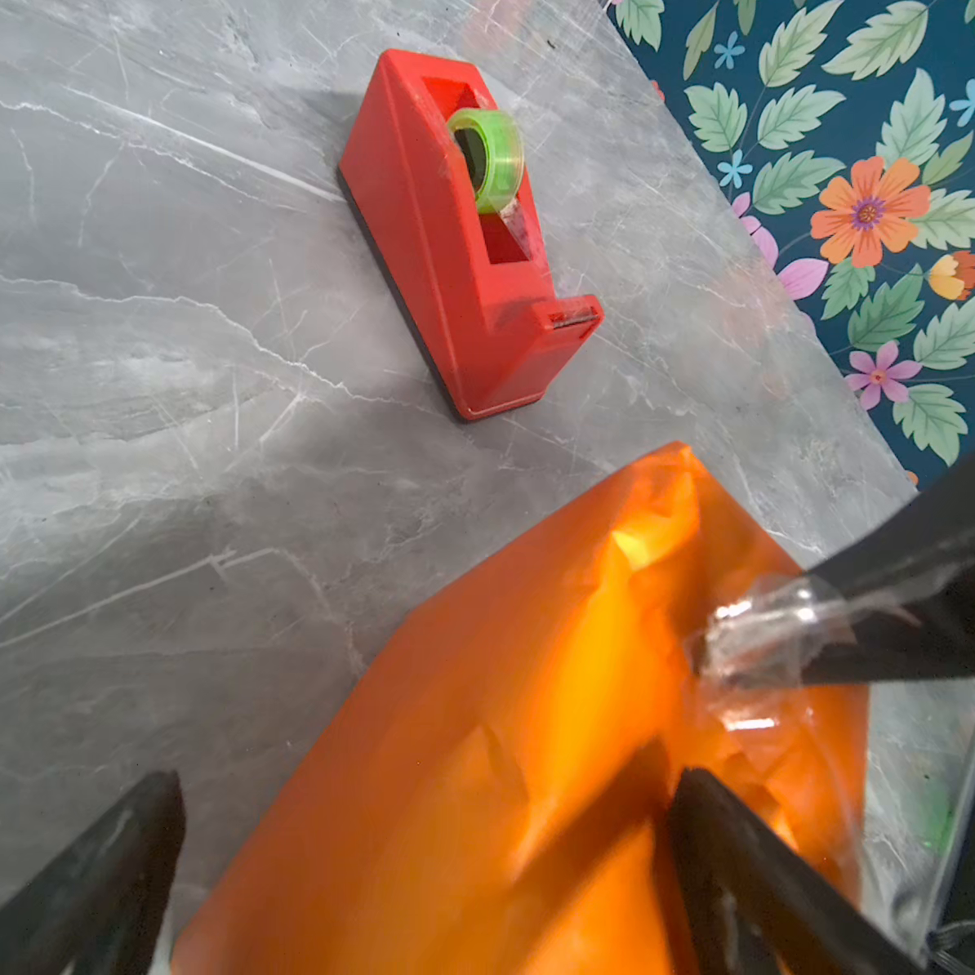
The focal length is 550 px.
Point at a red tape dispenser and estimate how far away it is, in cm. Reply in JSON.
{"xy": [432, 170], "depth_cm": 24.4}
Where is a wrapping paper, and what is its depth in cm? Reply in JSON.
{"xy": [459, 840], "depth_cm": 7.9}
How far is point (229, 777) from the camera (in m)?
0.174
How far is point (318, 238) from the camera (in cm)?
27.4
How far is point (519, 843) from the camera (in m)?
0.077
